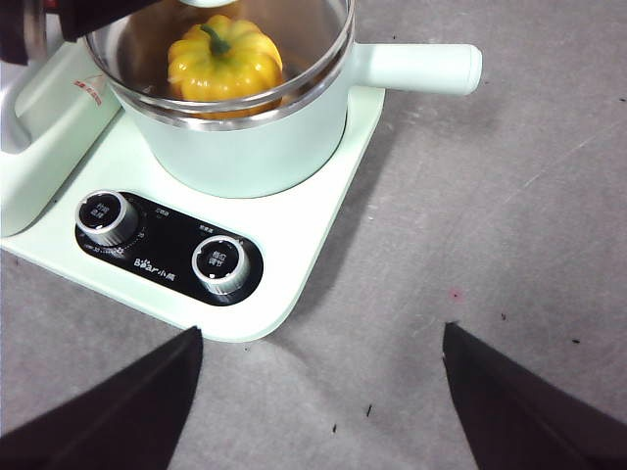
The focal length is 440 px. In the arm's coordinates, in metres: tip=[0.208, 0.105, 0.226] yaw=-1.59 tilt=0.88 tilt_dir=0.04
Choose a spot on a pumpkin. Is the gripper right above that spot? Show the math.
Pumpkin: at (223, 59)
Going straight down, the gripper lands at: (341, 422)
Gap right in the picture: about -0.074 m
Gap up in the picture: about 0.216 m
Picture right, in the arm's axes = (cos(yaw), sin(yaw)) = (cos(-1.59), sin(-1.59)) = (-0.019, -1.000)
Picture up, in the arm's axes = (-sin(yaw), cos(yaw)) = (1.000, -0.019)
Move = gap right * picture right + gap up * picture up = -0.074 * (-0.019, -1.000) + 0.216 * (1.000, -0.019) = (0.217, 0.070) m
Target = tip + move = (0.208, 0.105) + (0.217, 0.070) = (0.425, 0.175) m
Distance to move = sqrt(0.217^2 + 0.070^2) = 0.228 m
Lined up (within 0.02 m)? 0.228 >= 0.02, so no
